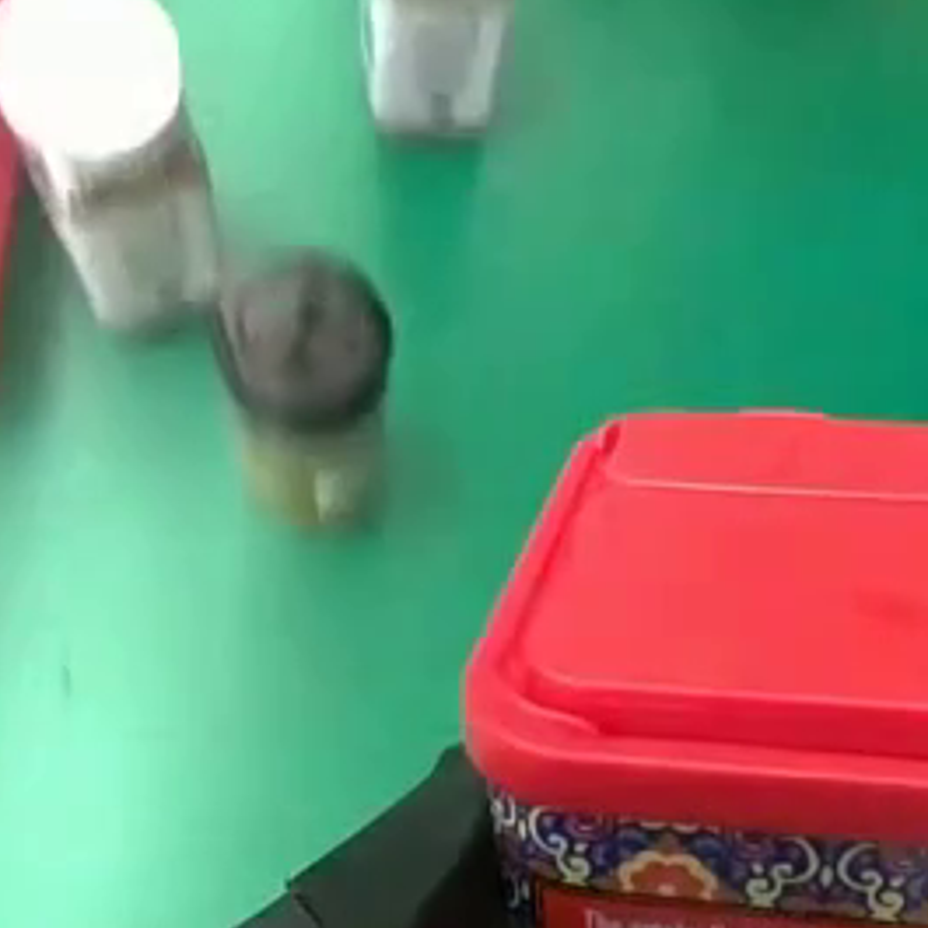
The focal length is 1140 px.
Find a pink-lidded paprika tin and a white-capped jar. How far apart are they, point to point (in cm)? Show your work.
Pink-lidded paprika tin: pixel (786, 723), depth ≈ 7.8 cm
White-capped jar: pixel (78, 50), depth ≈ 28.4 cm
Difference across the image ≈ 21.2 cm
Depth difference = 28.4 - 7.8 = 20.6 cm
Straight-line distance = √(difference across the image² + depth difference²) = √(21.2² + 20.6²) = 29.6 cm
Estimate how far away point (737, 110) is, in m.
0.465
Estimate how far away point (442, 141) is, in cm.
42.7
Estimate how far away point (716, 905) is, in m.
0.082
